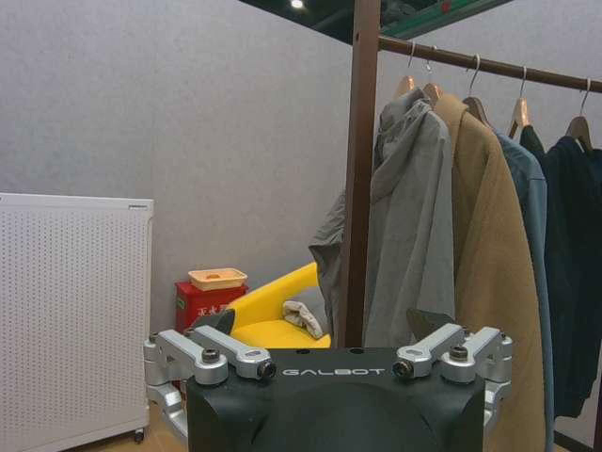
**Answer this for the image: point (76,230) closer to the camera than the yellow seat at (274,312)?**
Yes

**farther from camera: point (513,85) or point (525,323)?**
point (513,85)

**Which object lies further away from the lens, point (30,214) or point (263,159)?**
point (263,159)

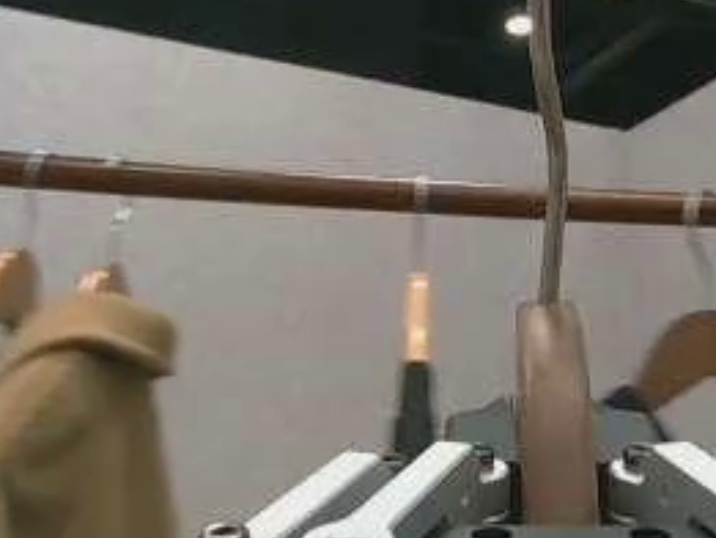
**Answer this for the image: point (371,39) closer to the camera than point (311,377)?**
No

**farther from camera: point (133,72) or point (489,26)?**
point (489,26)

**Which object lies further away from the lens, point (111,473) or point (305,237)?**
point (305,237)

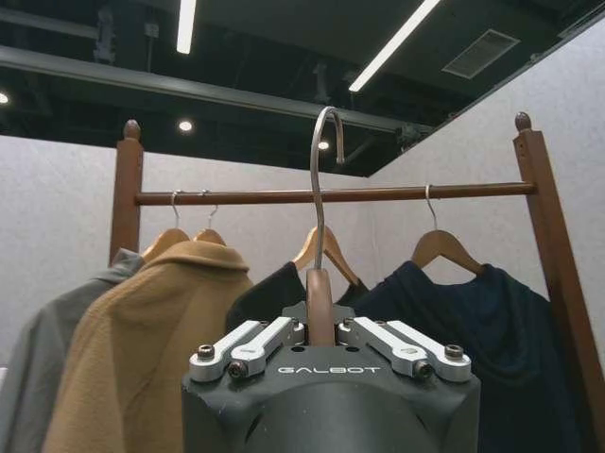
**Answer this for the image: point (504,209) closer to the camera than point (84,92)?**
Yes

**farther from camera: point (406,62) or point (275,123)?**
point (275,123)

**Which object lies further away from the lens, point (105,229) or point (576,293)?**
point (105,229)

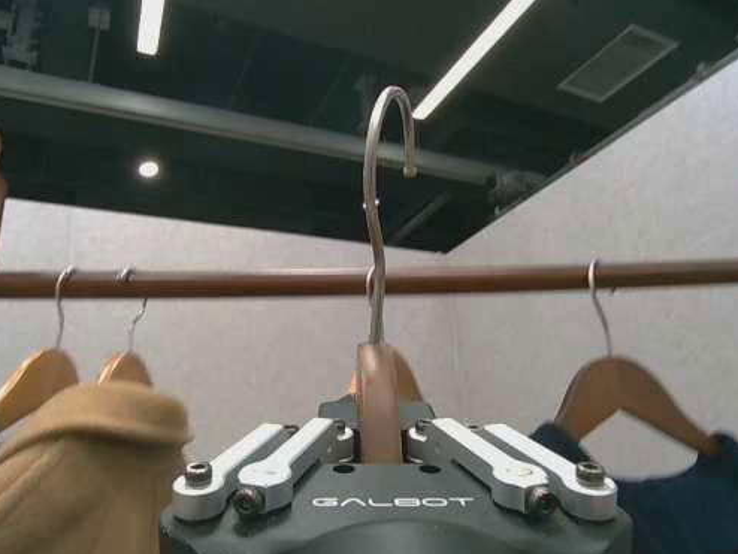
**Answer this for the image: point (356,69) closer to the camera than the top bar at (247,282)?**
No

**farther from camera: point (188,365) or point (562,102)?**
point (562,102)

**Which object lies further away from the lens, point (168,135) or point (450,341)?**
point (168,135)

